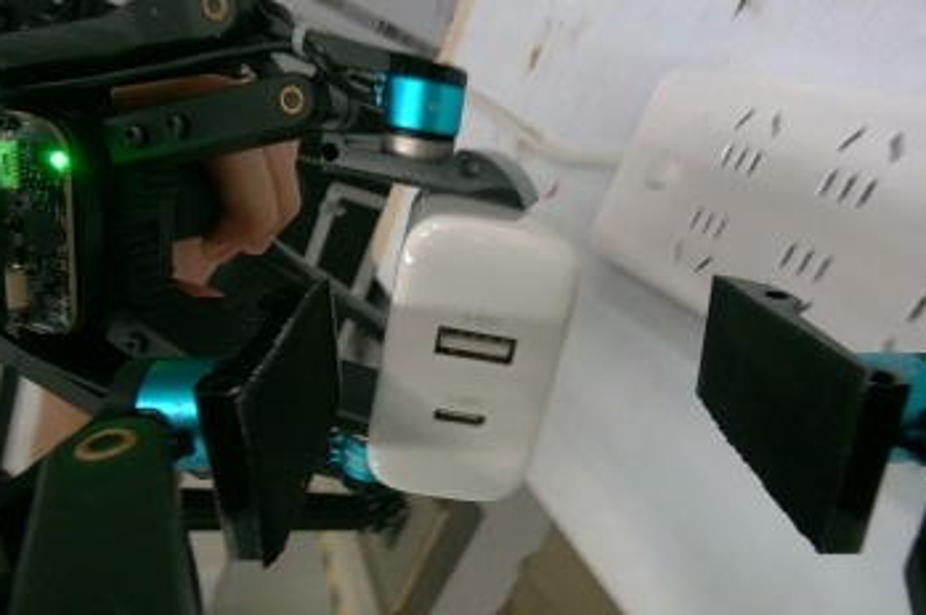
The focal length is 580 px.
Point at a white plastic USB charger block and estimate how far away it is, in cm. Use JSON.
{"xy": [486, 279], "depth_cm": 8.8}
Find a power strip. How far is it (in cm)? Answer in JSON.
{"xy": [834, 192], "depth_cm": 17.8}
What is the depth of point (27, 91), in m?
0.12
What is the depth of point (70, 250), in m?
0.12
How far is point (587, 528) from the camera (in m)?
0.28
